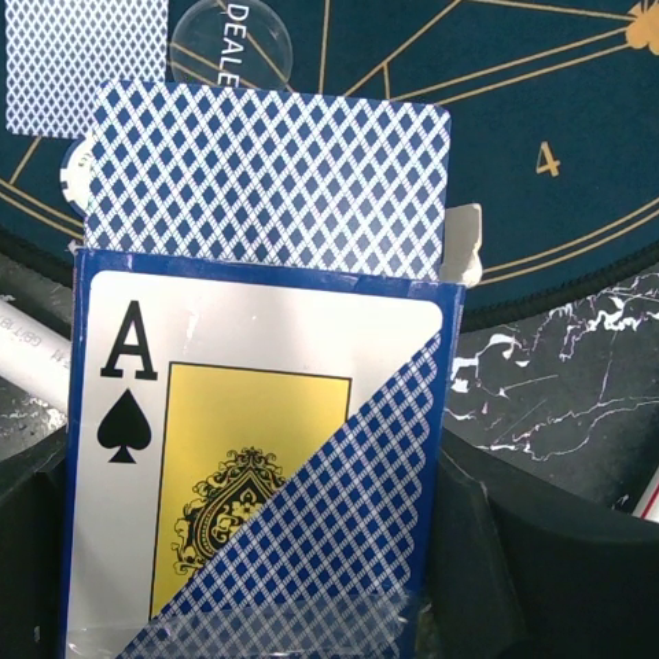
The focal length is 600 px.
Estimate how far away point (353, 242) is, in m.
0.102
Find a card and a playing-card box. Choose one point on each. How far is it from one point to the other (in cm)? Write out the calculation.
Card: pixel (264, 177), depth ≈ 10.2 cm
Playing-card box: pixel (256, 405), depth ≈ 10.1 cm
Offset across the image ≈ 3.9 cm
Depth offset = 10.2 - 10.1 = 0.1 cm
Distance = √(offset across the image² + depth offset²) = √(3.9² + 0.1²) = 3.9 cm
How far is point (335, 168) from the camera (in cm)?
10.3
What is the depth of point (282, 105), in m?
0.102
